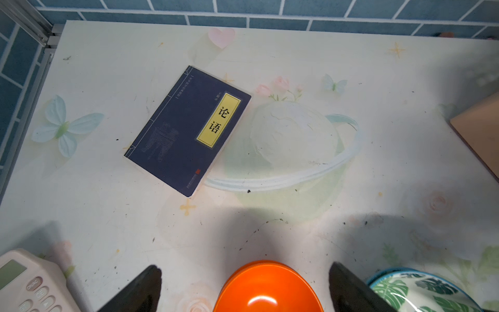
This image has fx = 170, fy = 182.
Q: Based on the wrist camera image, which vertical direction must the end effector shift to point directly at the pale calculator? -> down
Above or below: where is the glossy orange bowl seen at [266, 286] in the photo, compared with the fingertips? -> below
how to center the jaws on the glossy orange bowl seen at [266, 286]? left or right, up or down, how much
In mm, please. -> 26 to the right, 133 down
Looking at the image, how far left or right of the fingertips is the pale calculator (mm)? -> 255 to the left
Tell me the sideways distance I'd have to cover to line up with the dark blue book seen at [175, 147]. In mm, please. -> 107 to the left
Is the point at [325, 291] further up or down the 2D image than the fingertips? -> down
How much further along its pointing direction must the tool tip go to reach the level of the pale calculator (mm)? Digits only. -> 61
